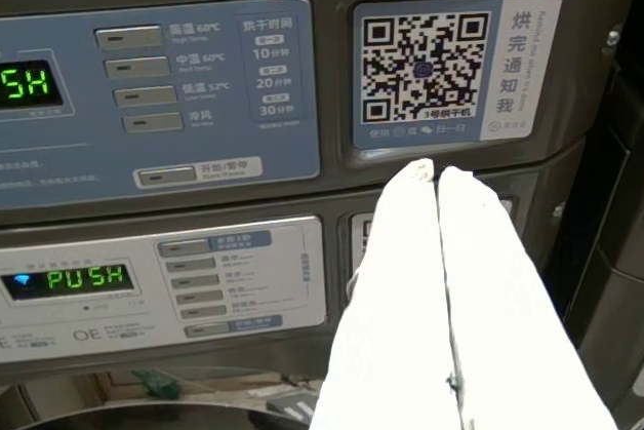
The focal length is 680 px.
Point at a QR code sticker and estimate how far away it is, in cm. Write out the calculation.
Position in the image: (420, 49)
Edges: (361, 69), (483, 66)
Span in the image = √((483 − 361)² + (69 − 66)²) = 122 px
Physical span ≈ 6.2 cm
Distance = focal length × physical span / span in the image = 680 × 6.2 / 122 = 34.6 cm
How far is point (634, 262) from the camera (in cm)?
51.0
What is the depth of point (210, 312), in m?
0.437
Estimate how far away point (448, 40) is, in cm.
32.8
